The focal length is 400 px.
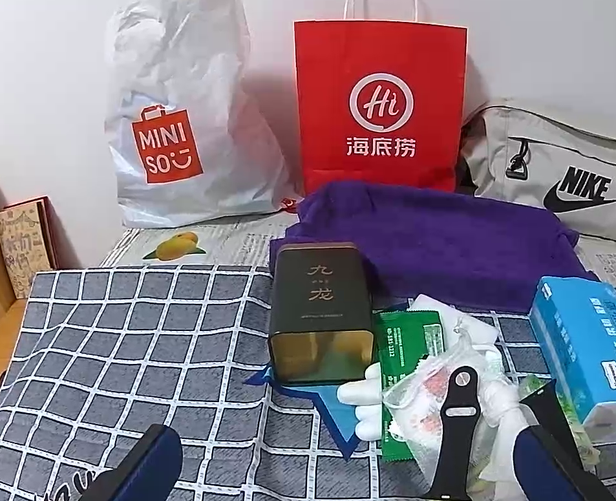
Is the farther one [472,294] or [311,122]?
[311,122]

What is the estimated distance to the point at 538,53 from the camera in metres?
0.553

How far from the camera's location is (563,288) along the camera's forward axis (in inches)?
12.33

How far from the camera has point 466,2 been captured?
0.527 meters

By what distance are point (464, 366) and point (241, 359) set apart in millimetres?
187

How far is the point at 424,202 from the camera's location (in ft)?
1.802

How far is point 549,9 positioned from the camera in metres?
0.507

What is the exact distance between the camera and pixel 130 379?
322mm

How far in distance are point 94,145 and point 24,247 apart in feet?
0.930

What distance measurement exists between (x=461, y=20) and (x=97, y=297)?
0.665 m

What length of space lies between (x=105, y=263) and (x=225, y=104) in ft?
0.874

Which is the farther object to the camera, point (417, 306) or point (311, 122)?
point (311, 122)

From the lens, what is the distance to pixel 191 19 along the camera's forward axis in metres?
0.394

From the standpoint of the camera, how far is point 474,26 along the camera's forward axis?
1.794 ft

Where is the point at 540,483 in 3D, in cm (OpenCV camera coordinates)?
(5.8, 5.7, 7.5)

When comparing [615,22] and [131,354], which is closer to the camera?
[131,354]

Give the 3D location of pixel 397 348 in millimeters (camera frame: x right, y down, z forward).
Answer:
(68, 75, 293)
